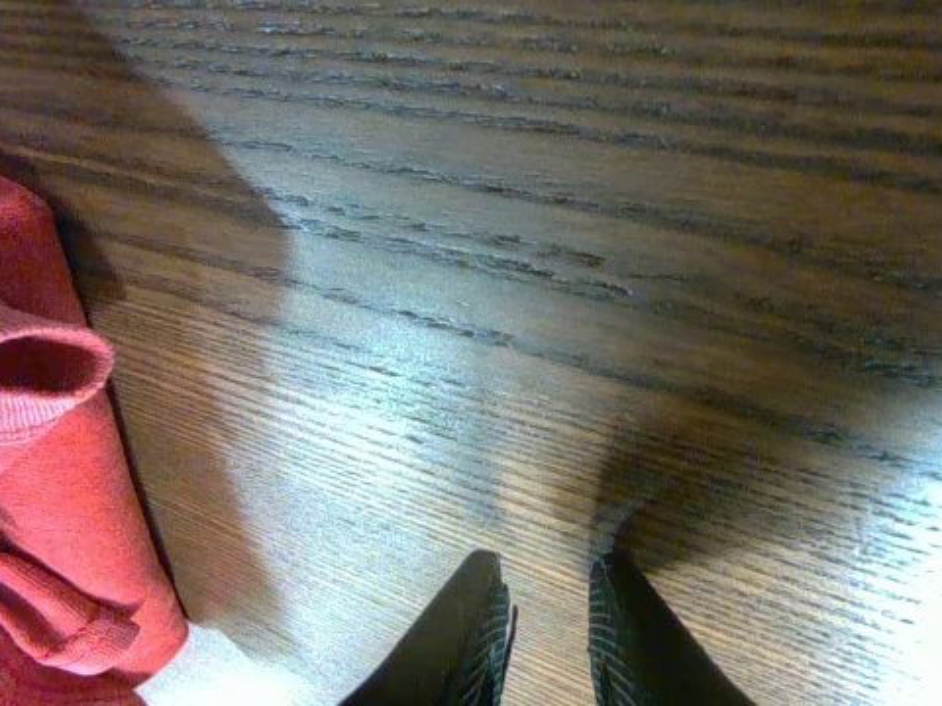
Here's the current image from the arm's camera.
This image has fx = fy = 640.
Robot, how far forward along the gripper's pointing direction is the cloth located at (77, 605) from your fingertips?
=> Approx. 43 mm.
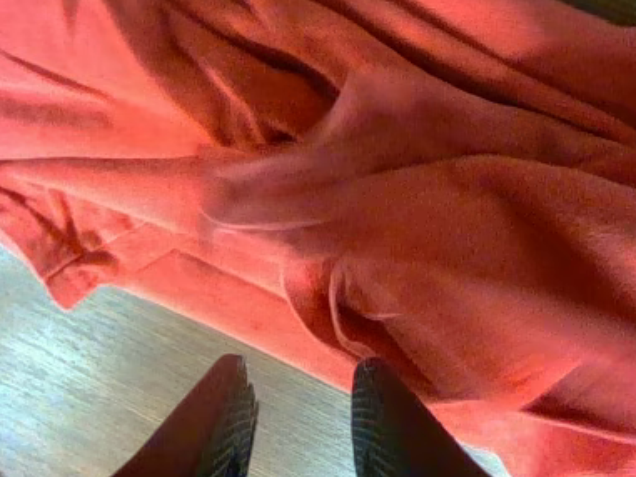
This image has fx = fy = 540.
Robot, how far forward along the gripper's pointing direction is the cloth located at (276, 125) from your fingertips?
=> Approx. 61 mm.
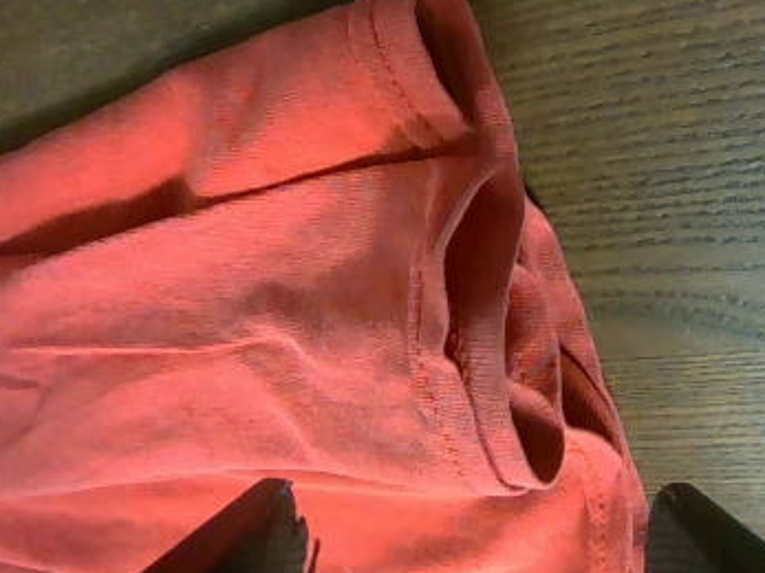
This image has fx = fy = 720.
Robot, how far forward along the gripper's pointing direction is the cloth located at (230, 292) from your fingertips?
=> Approx. 73 mm.
